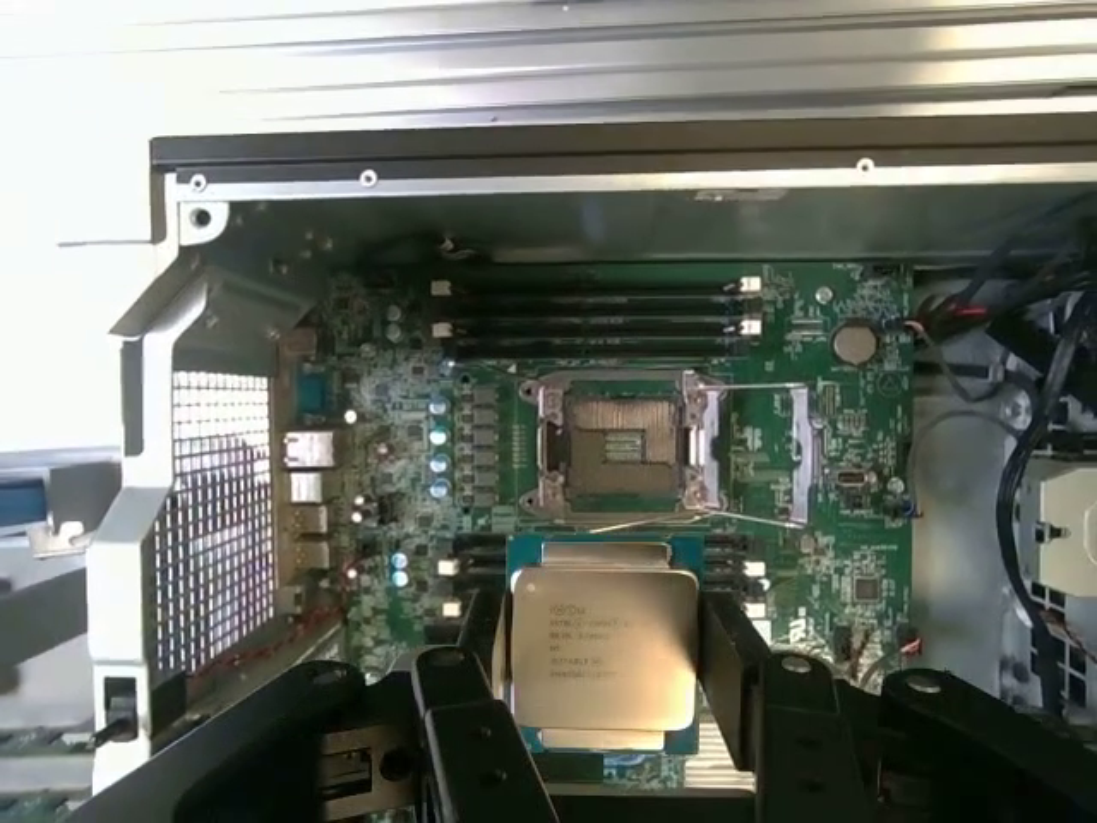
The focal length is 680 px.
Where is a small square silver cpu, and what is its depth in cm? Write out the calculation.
Location: (604, 638)
Endpoints: (602, 729), (605, 568)
Size in the image = √((605 - 602)² + (729 - 568)²) = 161 px
Real size ≈ 3.3 cm
Distance = focal length × real size / size in the image = 680 × 3.3 / 161 = 13.9 cm
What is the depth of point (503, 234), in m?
0.286
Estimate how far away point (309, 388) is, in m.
0.341
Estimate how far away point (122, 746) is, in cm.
19.9
